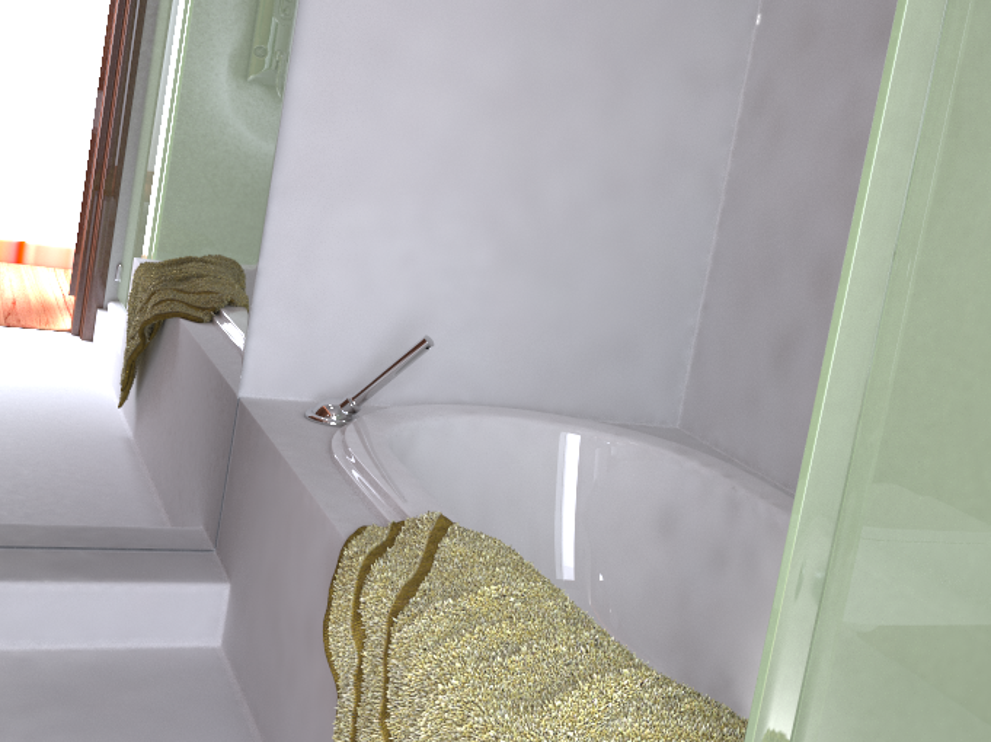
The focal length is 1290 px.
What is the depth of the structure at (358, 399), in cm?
256.1
